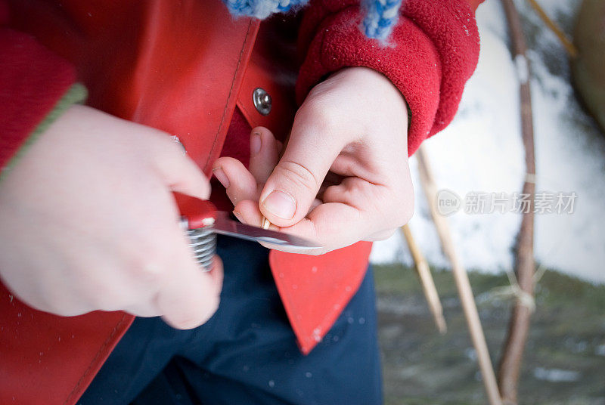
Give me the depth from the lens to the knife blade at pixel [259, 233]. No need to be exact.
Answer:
25 cm
